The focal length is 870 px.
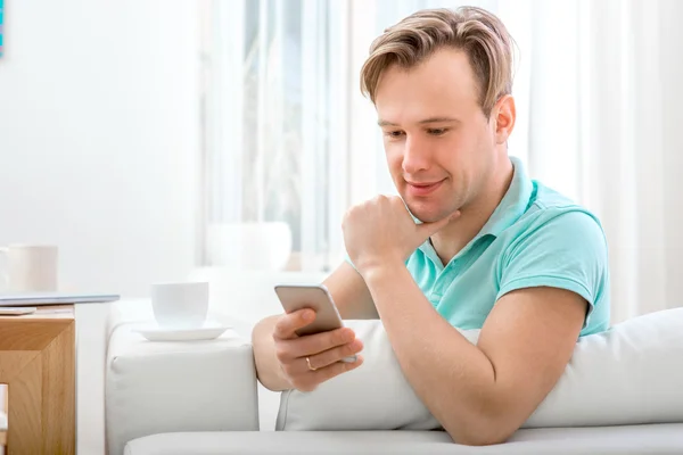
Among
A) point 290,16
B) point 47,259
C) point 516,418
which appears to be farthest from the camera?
point 290,16

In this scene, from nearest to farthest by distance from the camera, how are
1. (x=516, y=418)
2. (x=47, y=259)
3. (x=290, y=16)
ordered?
(x=516, y=418) < (x=47, y=259) < (x=290, y=16)

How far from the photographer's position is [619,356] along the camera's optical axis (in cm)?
101

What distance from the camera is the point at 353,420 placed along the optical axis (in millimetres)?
1007

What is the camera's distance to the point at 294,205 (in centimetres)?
375

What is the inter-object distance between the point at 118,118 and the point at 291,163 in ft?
3.07

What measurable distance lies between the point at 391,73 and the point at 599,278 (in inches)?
16.5

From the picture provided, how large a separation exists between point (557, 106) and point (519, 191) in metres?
1.18

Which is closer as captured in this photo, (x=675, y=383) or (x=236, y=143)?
(x=675, y=383)

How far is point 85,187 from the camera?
402cm

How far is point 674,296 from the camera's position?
2.11 m

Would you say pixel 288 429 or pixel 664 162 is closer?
pixel 288 429

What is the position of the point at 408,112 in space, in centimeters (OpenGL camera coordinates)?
(9, 16, -123)

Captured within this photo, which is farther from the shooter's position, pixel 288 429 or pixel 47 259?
pixel 47 259

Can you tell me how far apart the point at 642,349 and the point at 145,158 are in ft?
11.2

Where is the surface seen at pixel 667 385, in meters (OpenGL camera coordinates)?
(0.38, -0.18, -1.00)

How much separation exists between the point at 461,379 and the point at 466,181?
0.37 m

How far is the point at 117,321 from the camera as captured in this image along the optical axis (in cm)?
154

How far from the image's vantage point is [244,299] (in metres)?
3.73

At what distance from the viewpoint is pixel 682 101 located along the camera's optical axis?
213 centimetres

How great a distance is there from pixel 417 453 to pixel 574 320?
276 millimetres

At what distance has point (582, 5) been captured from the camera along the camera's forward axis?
2.35m

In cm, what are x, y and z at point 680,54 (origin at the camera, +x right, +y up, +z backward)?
(84, 43, -213)
